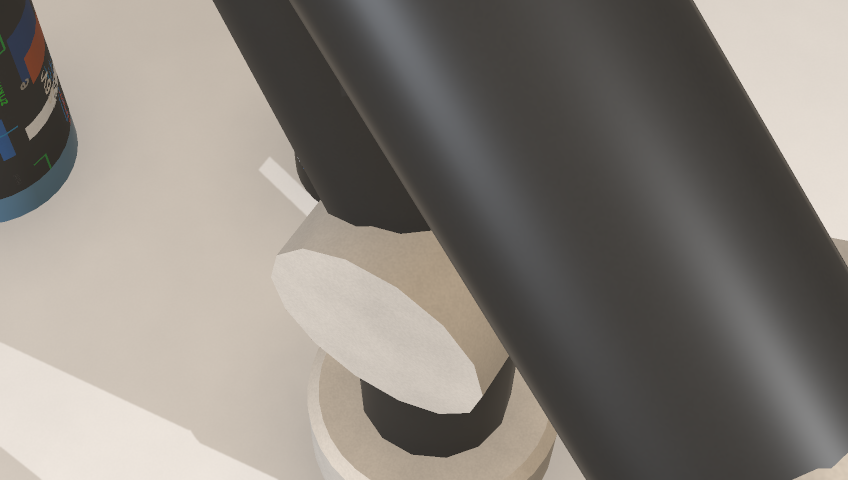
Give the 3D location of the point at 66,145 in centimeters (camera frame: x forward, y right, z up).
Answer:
(52.7, -14.0, 3.7)

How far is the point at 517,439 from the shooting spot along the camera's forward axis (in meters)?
0.445

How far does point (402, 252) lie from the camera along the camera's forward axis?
1.084 feet

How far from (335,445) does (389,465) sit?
0.019 m

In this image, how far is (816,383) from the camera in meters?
0.184

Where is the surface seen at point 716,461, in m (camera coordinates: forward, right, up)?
(0.184, 0.040, -0.030)

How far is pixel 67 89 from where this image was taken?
55.9 cm

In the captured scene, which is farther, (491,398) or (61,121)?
(61,121)

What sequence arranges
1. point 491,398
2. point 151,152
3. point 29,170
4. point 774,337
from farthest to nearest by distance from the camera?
point 151,152, point 29,170, point 491,398, point 774,337

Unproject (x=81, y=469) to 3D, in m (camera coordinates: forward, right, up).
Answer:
(0.473, -0.120, -0.081)

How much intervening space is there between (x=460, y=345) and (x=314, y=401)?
0.132 m

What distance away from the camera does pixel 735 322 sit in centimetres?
18.1

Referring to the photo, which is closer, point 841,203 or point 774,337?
point 774,337

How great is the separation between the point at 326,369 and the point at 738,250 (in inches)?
11.34

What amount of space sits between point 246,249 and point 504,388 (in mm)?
144

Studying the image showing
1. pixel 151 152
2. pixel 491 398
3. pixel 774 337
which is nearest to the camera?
pixel 774 337

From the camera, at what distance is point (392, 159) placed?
0.199m

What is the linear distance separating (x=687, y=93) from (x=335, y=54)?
49 millimetres

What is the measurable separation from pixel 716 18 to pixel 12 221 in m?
0.307

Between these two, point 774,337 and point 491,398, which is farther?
point 491,398

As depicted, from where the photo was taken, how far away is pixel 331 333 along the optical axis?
1.214ft

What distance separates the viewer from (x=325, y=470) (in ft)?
1.503

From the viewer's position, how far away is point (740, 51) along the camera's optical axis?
22.69 inches
